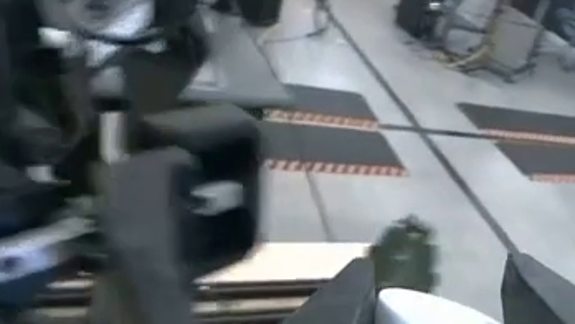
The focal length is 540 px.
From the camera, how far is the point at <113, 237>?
About 155 millimeters
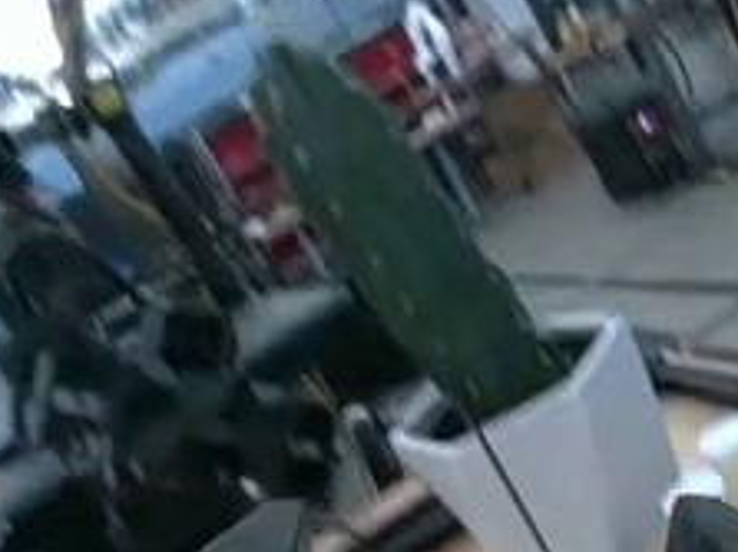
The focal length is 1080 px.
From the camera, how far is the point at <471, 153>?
About 5733 millimeters
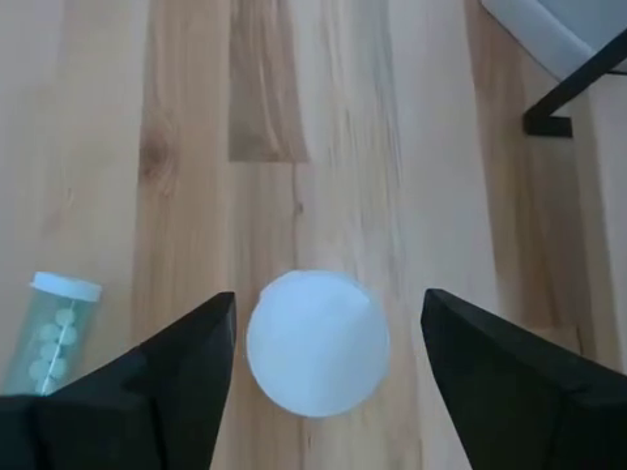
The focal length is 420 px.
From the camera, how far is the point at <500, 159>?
About 227 millimeters
